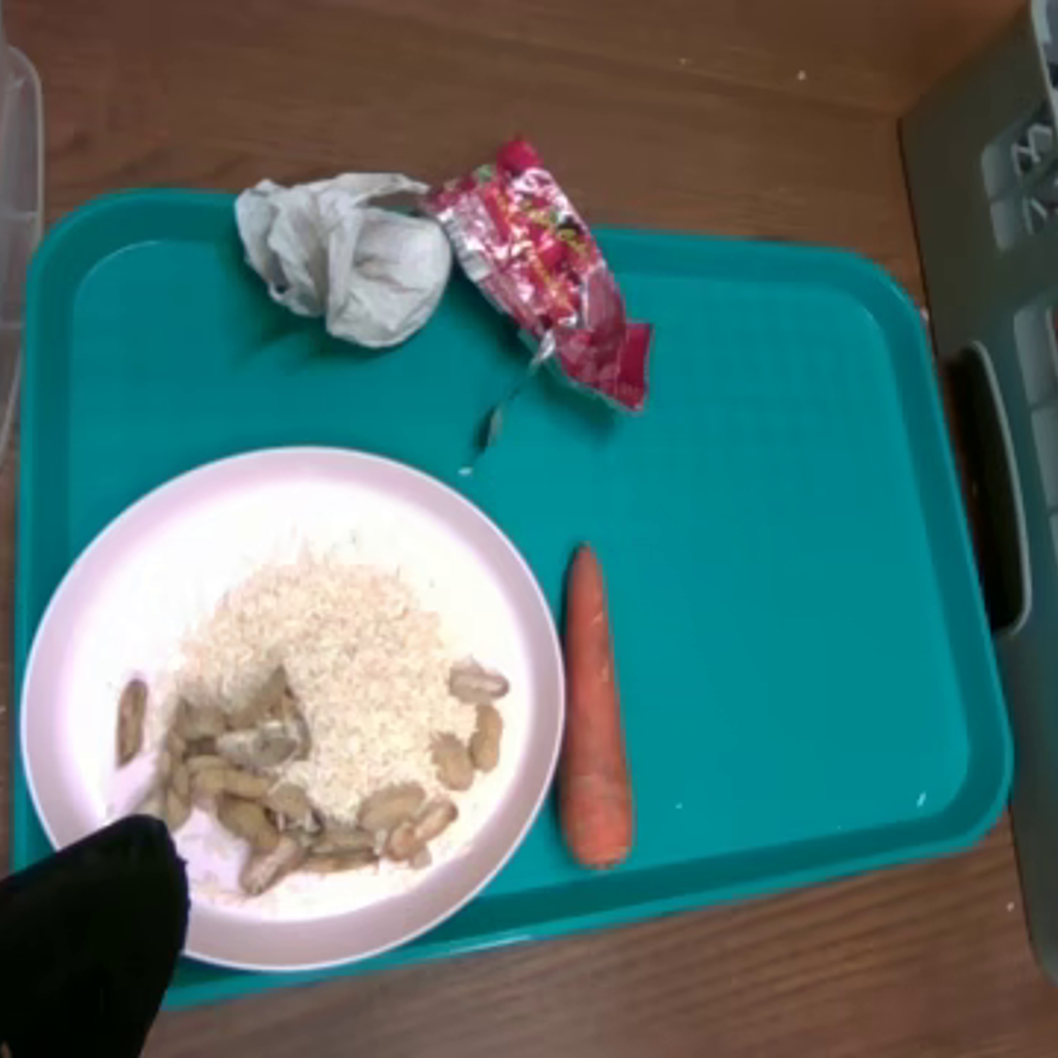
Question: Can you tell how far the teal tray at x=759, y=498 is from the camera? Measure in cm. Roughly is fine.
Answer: 46 centimetres.

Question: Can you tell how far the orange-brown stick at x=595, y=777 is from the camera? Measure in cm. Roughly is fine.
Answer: 37 centimetres.

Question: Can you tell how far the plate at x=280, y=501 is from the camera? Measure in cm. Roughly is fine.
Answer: 37 centimetres.

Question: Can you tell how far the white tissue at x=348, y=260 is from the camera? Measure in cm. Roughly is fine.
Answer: 36 centimetres.

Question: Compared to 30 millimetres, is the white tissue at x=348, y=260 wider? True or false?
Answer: True.

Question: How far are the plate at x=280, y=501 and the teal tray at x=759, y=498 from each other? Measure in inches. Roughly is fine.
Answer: 9 inches.

